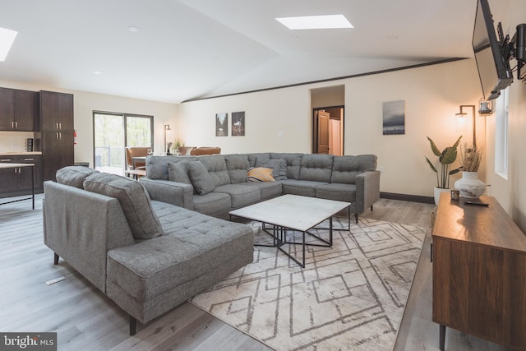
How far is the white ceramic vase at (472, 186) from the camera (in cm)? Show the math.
Edge pixels: (454, 185), (486, 185)
Real size ≈ 26.7 cm
Apparent size = 486 - 454 = 32 px
Focal length ≈ 270 px
Distance from the camera = focal length × real size / apparent size = 270 × 26.7 / 32 = 225.3 cm
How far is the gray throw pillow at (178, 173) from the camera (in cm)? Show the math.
Edge pixels: (169, 163), (191, 183)
Real size ≈ 37.2 cm
Apparent size = √((191 - 169)² + (183 - 163)²) = 30 px
Distance from the camera = focal length × real size / apparent size = 270 × 37.2 / 30 = 334.8 cm
